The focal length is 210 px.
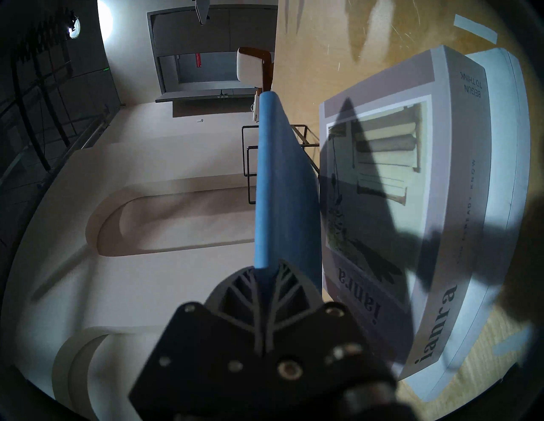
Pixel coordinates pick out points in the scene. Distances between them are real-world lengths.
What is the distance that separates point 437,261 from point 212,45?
414.2cm

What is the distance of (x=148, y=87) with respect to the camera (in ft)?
11.37

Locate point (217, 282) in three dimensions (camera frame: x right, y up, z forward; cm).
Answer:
(-31.0, -46.6, 128.3)

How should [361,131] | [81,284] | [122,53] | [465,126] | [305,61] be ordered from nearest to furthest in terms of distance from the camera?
[465,126] → [361,131] → [305,61] → [81,284] → [122,53]

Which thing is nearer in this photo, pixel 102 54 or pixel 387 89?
pixel 387 89

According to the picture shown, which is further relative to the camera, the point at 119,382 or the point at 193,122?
the point at 193,122

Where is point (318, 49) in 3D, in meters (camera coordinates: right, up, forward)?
(0.092, 0.288, 0.337)

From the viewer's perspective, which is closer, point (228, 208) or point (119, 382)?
point (119, 382)

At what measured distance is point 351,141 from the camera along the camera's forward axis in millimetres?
175

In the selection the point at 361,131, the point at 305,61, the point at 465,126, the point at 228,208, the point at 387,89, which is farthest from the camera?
the point at 228,208

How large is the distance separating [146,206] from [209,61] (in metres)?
4.84

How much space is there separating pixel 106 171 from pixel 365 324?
259.8 cm

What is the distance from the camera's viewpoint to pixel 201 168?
203.9 centimetres

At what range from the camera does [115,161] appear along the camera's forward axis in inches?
82.57

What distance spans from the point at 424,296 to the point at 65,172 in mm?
3078

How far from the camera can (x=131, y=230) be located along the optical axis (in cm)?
174.8

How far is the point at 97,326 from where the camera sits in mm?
1041

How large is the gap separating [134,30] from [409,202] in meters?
4.42

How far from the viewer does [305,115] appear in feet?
1.44

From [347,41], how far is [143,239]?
1.93 metres

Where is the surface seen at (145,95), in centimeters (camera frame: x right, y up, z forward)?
(-231.4, 216.5, 357.3)

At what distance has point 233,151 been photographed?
2.23 m

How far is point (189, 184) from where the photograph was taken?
6.521 feet
